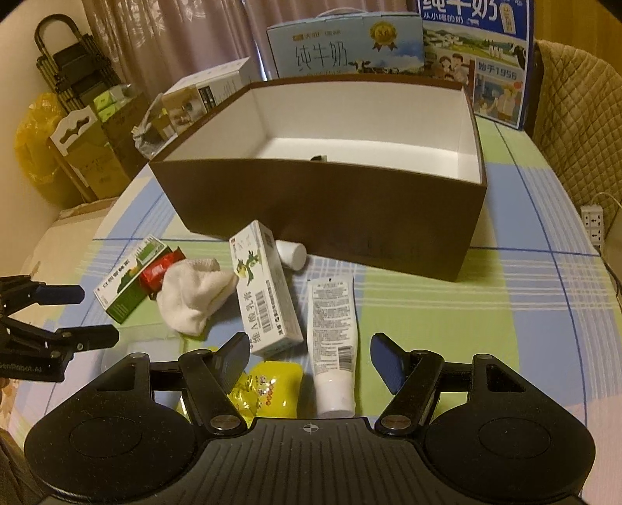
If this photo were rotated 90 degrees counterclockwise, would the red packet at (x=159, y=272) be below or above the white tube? below
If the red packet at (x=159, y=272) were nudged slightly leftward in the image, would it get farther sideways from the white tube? yes
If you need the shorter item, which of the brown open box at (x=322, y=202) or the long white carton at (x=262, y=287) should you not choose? the brown open box
